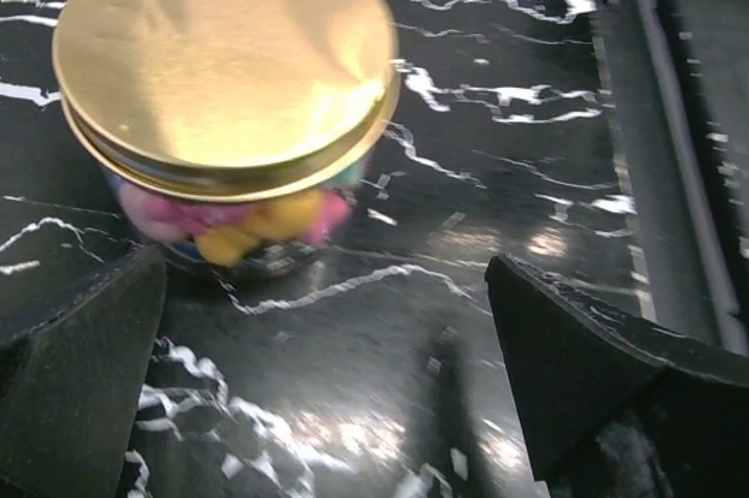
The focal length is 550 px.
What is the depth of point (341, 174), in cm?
13.4
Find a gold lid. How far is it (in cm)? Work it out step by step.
Position in the image: (225, 55)
Edge pixels: (54, 65), (395, 65)
Apparent size = 395 - 54 = 341 px
Real size: about 7.7 cm
Distance = focal length * real size / apparent size = 550 * 7.7 / 341 = 12.4 cm
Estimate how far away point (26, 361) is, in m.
0.08
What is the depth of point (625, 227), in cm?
19.5
